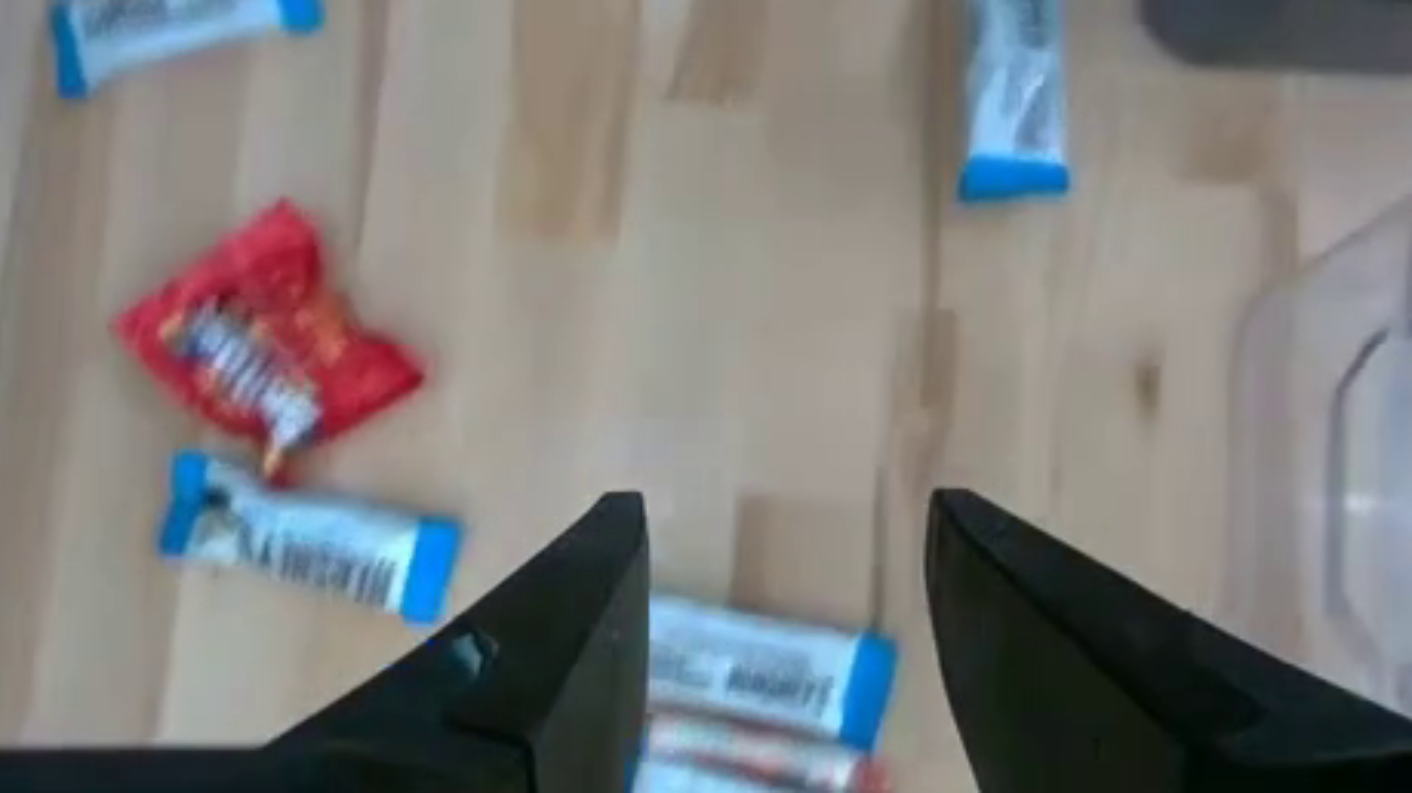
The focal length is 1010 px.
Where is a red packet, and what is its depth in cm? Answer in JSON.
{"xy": [247, 336], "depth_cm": 31.5}
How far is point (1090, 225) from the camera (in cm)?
32.5
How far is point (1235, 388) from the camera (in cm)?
31.7
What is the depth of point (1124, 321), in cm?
32.1
